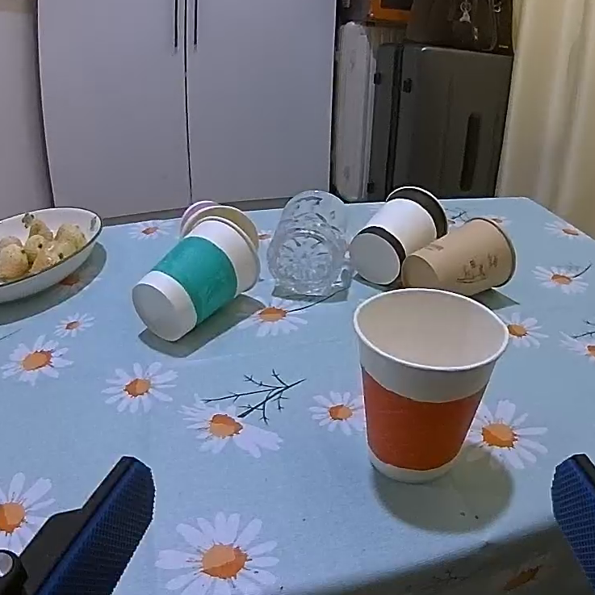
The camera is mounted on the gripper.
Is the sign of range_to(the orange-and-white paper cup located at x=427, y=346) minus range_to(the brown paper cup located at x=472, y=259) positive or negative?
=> Negative.
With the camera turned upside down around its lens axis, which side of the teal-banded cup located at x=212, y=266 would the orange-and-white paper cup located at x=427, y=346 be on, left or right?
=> Left.
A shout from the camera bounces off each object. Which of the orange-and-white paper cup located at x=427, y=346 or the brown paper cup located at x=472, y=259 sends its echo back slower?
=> The brown paper cup.
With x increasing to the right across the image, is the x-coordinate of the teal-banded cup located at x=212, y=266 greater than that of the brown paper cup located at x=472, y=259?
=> No.
